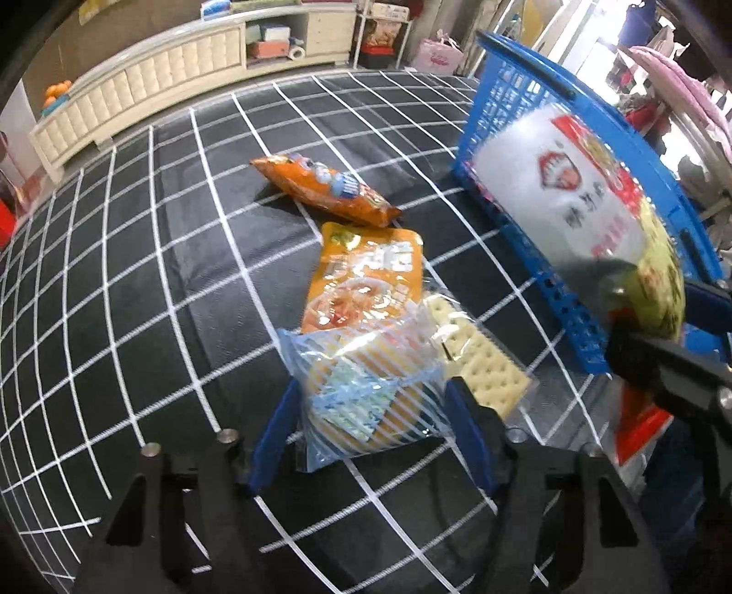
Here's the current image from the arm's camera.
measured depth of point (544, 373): 15.6 cm
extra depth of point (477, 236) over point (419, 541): 8.1 cm
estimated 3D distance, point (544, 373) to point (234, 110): 35.4 cm
